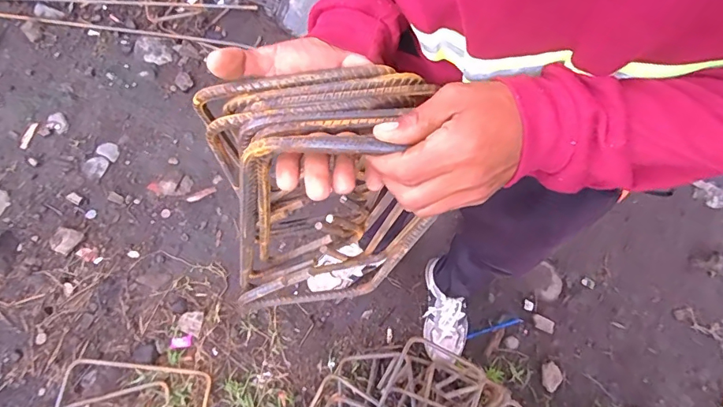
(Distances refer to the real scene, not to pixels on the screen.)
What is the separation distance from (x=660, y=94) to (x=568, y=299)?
3.760 ft

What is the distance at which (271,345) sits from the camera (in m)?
1.145

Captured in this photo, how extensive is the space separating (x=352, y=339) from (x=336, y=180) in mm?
954

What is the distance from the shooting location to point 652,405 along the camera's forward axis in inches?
48.51

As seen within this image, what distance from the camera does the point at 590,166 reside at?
303mm

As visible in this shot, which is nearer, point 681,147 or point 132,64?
point 681,147

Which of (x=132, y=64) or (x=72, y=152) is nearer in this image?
(x=72, y=152)

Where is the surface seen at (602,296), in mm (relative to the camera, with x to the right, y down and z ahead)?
(657, 251, 1326)

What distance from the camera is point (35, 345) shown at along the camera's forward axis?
106.0 centimetres

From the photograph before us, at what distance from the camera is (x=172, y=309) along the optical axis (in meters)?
1.134

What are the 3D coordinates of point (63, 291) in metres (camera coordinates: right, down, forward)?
(-0.763, 0.224, 1.113)

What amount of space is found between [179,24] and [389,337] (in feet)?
3.925

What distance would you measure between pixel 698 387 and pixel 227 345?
3.951ft

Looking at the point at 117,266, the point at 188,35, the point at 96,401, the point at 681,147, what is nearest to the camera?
the point at 681,147

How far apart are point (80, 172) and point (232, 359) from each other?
694 mm

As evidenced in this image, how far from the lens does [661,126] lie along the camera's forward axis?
28.3 centimetres

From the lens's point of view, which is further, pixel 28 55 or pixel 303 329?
pixel 28 55

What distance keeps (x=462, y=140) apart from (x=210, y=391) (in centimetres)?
101.9

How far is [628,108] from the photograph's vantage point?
283 millimetres

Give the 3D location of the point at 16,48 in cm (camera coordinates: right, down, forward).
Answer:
(-112.2, -50.3, 136.2)

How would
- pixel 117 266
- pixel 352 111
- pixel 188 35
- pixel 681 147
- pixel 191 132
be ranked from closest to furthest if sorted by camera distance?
pixel 681 147 → pixel 352 111 → pixel 117 266 → pixel 191 132 → pixel 188 35

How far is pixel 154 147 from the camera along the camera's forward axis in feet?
4.272

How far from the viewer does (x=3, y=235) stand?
1.131 metres
